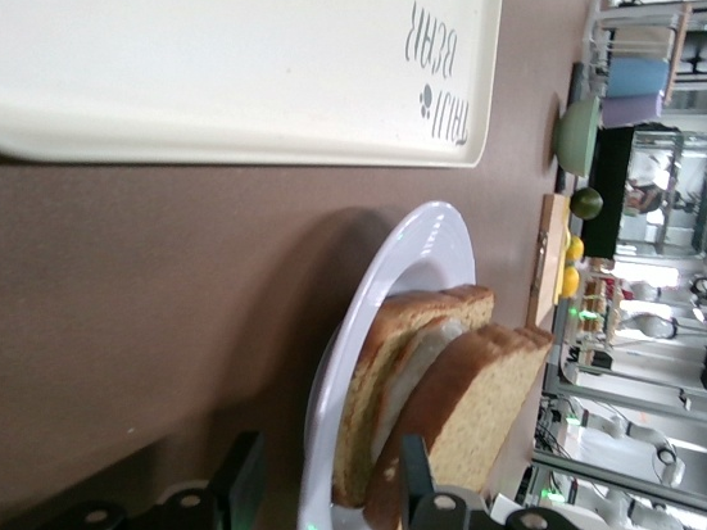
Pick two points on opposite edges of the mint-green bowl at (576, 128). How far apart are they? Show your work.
Actual size: about 11.5 cm
Edge pixels: (569, 172), (580, 101)
Size in pixels = sqrt((580 - 569)^2 + (172 - 101)^2) = 72 px
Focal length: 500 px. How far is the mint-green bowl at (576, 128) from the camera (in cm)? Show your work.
Depth = focal length * actual size / size in pixels = 500 * 11.5 / 72 = 79.9 cm
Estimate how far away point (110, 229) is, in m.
0.124
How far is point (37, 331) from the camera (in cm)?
11.1
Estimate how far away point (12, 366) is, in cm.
10.8
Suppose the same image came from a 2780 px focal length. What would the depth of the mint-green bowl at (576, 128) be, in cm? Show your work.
Depth = focal length * actual size / size in pixels = 2780 * 11.5 / 72 = 444.0 cm
